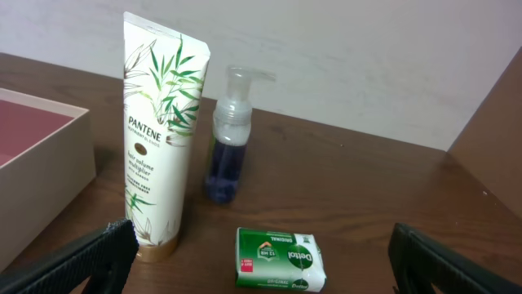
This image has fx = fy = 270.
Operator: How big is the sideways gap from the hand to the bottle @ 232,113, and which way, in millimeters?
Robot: Left 30 millimeters.
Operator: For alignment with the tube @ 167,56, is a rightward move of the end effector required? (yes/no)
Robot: No.
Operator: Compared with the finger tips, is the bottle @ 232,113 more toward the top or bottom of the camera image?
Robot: Top.
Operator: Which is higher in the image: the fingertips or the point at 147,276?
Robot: The fingertips.
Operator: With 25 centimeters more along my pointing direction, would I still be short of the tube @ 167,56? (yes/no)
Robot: No.
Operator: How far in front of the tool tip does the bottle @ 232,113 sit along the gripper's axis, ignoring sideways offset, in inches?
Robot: 8 inches.
